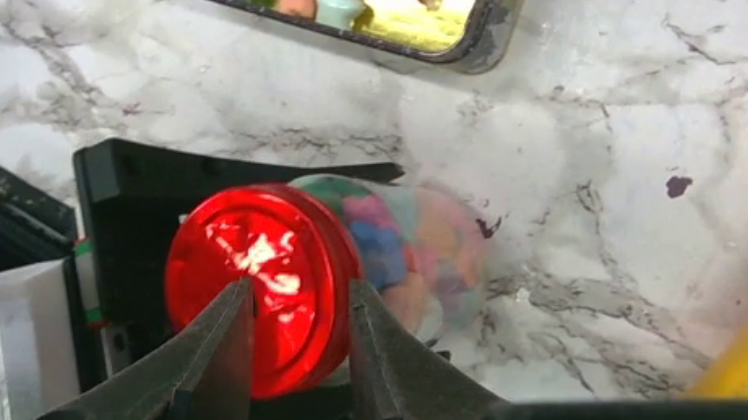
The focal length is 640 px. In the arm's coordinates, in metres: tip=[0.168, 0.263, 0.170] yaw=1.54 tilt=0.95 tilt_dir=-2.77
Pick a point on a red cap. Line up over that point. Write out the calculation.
Red cap: at (271, 234)
Where the gripper would land: (407, 269)
Gap right in the picture: about -0.024 m
Gap up in the picture: about 0.013 m
Picture right, in the arm's axes = (cos(yaw), sin(yaw)) = (cos(1.54), sin(1.54)) = (0.031, 1.000)
Picture up, in the arm's axes = (-sin(yaw), cos(yaw)) = (-1.000, 0.031)
Move = gap right * picture right + gap up * picture up = -0.024 * (0.031, 1.000) + 0.013 * (-1.000, 0.031) = (-0.014, -0.024) m
Goal = tip + move = (0.168, 0.263) + (-0.014, -0.024) = (0.154, 0.239) m
Length of the move = sqrt((-0.014)^2 + (-0.024)^2) = 0.028 m
Lined up before moving (within 0.02 m)? 0.028 >= 0.02, so no
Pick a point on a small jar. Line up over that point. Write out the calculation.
Small jar: at (317, 234)
Where the gripper would land: (407, 269)
Gap right in the picture: about -0.010 m
Gap up in the picture: about 0.014 m
Picture right, in the arm's axes = (cos(yaw), sin(yaw)) = (cos(1.54), sin(1.54)) = (0.031, 1.000)
Picture up, in the arm's axes = (-sin(yaw), cos(yaw)) = (-1.000, 0.031)
Move = gap right * picture right + gap up * picture up = -0.010 * (0.031, 1.000) + 0.014 * (-1.000, 0.031) = (-0.014, -0.010) m
Goal = tip + move = (0.168, 0.263) + (-0.014, -0.010) = (0.154, 0.253) m
Length of the move = sqrt((-0.014)^2 + (-0.010)^2) = 0.017 m
Lined up before moving (within 0.02 m)? 0.017 < 0.02, so yes
